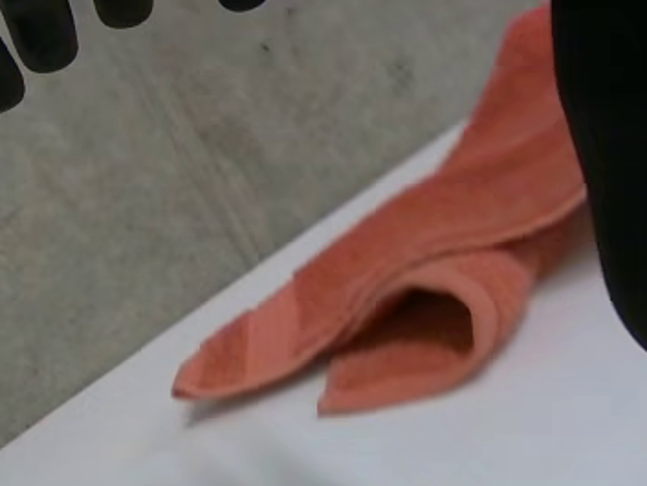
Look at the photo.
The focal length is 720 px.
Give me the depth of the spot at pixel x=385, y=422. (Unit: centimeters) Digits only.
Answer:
31.4
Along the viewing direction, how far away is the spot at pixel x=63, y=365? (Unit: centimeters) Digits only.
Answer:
54.2
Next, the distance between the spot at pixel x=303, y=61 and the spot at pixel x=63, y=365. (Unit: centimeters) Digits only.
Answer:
32.2
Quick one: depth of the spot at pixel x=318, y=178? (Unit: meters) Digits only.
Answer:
0.640
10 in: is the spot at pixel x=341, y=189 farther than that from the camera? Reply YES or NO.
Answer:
YES
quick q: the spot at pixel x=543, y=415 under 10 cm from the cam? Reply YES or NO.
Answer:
NO
